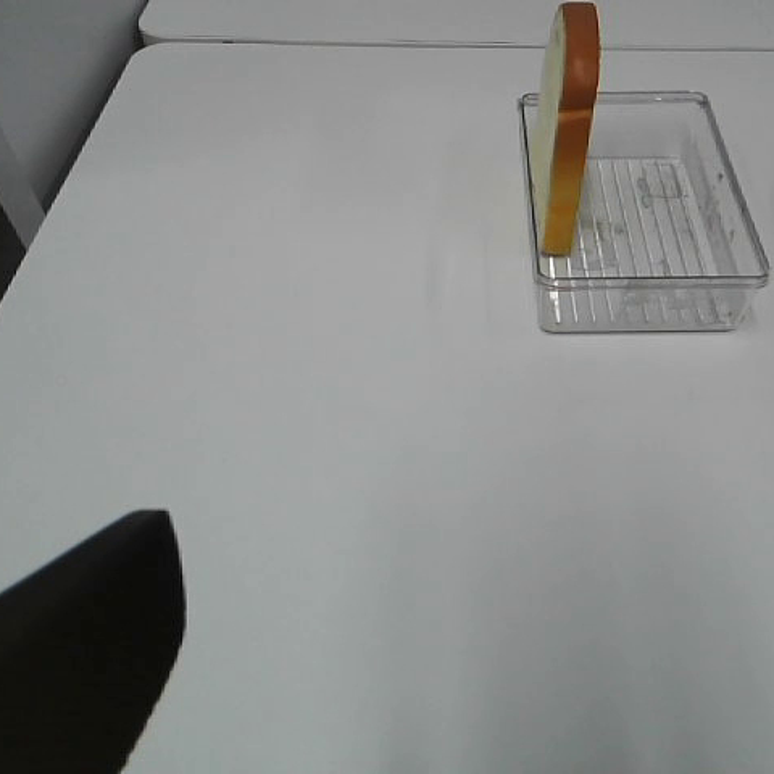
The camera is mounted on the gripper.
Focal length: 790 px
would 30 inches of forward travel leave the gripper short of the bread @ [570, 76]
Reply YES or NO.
NO
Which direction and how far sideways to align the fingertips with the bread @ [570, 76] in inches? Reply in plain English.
It's 1.9 inches to the right.
